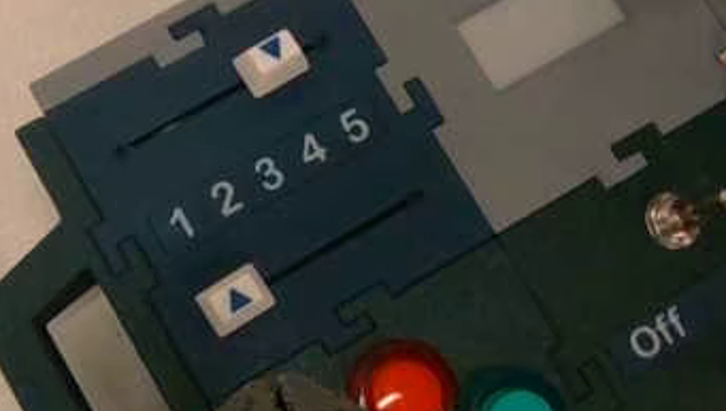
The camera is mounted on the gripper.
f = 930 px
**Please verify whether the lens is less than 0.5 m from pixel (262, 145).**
yes

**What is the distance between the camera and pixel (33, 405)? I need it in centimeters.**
around 26.1 cm

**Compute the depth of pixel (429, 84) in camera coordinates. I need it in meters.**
around 0.294 m

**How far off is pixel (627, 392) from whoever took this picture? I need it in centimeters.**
around 28.7 cm

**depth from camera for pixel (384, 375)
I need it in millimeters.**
around 267 mm

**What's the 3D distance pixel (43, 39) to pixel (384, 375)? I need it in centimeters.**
around 18.2 cm

